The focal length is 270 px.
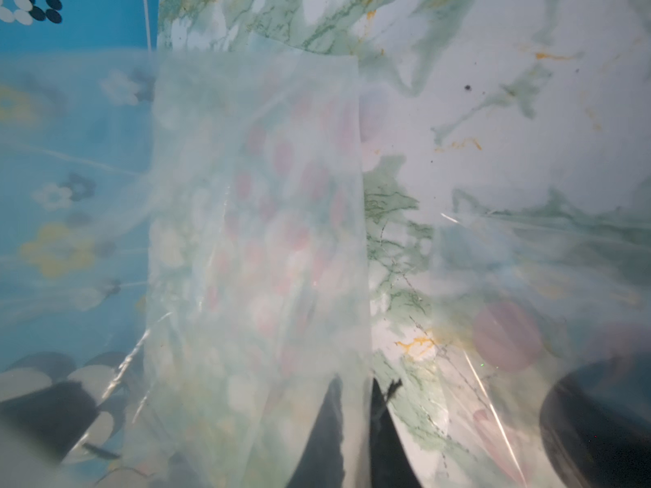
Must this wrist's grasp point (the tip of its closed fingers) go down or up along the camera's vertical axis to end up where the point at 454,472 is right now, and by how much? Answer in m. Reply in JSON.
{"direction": "down", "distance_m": 0.060}

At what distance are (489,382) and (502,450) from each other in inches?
1.13

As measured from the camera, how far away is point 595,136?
0.097 m

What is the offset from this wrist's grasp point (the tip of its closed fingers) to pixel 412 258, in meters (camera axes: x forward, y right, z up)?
(0.052, 0.041, 0.042)

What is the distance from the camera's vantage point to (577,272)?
10.2cm

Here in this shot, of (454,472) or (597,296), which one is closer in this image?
(597,296)

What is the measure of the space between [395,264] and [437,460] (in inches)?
3.88

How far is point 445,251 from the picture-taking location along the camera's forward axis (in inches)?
5.36

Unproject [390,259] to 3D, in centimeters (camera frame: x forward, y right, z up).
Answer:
(15.6, 3.9, -0.8)

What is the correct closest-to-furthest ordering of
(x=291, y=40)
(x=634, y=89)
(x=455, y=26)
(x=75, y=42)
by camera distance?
(x=634, y=89) → (x=455, y=26) → (x=291, y=40) → (x=75, y=42)

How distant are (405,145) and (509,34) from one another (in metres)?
0.062

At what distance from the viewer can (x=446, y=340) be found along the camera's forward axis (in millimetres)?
137

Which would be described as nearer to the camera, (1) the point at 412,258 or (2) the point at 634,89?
(2) the point at 634,89

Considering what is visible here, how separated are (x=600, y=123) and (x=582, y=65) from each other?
23 millimetres

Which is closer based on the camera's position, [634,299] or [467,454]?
[634,299]

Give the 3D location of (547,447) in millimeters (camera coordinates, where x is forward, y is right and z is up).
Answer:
(109, 93, -80)

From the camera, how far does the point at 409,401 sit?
0.152 m

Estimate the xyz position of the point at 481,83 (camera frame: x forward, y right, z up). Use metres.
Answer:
(0.123, 0.074, 0.071)

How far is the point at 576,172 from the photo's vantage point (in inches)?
4.00

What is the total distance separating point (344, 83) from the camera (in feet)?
0.575

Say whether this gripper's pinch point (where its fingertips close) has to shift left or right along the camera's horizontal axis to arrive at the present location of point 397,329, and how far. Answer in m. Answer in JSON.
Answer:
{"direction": "right", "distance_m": 0.034}

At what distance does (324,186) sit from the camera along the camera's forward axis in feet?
0.620

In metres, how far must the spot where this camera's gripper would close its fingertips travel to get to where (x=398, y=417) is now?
0.083

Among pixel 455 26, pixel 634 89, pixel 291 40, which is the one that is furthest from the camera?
pixel 291 40

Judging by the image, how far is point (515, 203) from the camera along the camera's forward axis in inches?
4.55

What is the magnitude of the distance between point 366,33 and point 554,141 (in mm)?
121
